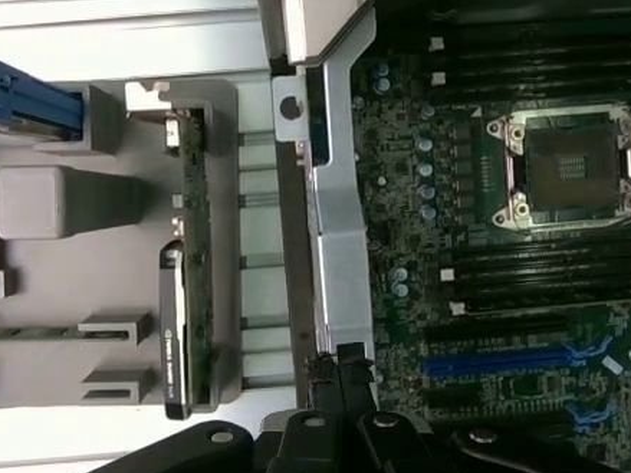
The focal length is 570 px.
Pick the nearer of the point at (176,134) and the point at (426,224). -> the point at (176,134)
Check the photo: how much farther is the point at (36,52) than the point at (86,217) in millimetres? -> about 103 mm
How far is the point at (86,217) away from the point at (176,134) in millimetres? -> about 60 mm
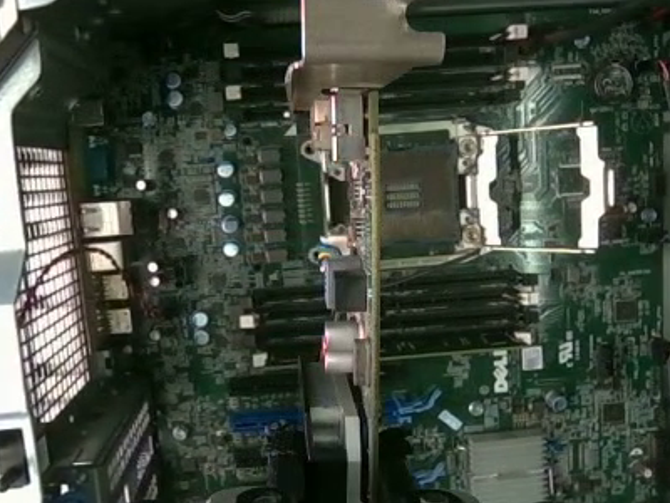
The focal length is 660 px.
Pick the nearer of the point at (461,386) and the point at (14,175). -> the point at (14,175)
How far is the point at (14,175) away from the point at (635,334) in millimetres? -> about 326 mm
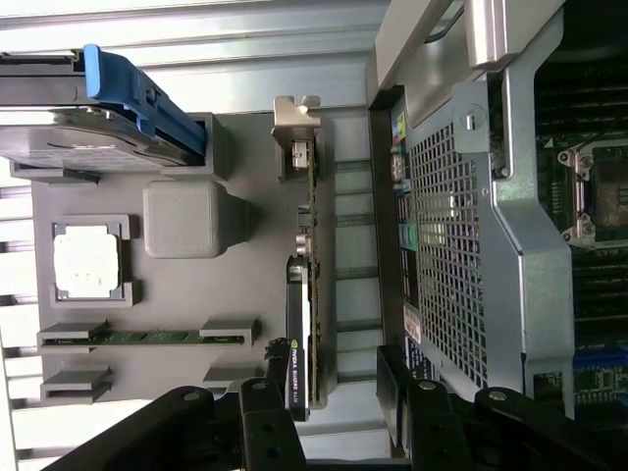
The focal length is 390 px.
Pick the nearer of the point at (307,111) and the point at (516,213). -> the point at (516,213)
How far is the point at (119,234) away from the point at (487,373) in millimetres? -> about 243 mm
